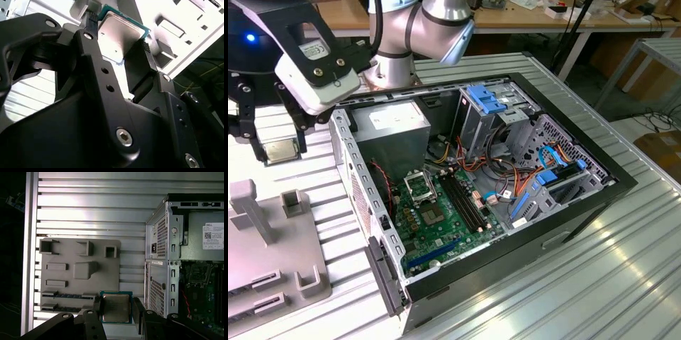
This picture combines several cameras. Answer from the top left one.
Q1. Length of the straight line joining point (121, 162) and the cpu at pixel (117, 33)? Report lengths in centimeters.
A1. approximately 10.4 centimeters

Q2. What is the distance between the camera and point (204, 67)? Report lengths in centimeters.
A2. approximately 155.4 centimeters

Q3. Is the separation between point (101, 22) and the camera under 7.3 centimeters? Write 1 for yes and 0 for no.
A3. 0

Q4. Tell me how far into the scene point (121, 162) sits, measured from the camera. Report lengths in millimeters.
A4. approximately 64 millimeters

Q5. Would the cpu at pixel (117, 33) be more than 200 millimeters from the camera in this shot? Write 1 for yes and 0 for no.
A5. 0

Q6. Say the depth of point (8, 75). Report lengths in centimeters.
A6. approximately 6.8 centimeters

